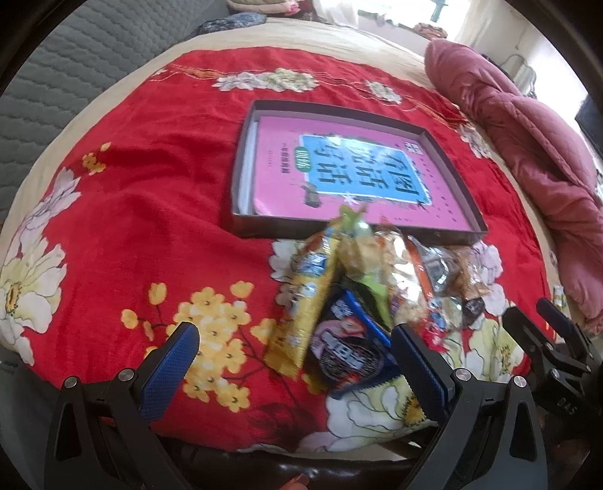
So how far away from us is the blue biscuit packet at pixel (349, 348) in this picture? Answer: 140 millimeters.
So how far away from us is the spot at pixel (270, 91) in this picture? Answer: 346 millimeters.
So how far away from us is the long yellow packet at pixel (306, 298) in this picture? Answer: 149 millimeters.
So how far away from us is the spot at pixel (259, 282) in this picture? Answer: 186 millimeters.
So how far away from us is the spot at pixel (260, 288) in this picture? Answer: 184 millimeters.
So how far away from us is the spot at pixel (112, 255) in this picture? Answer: 172 millimeters.
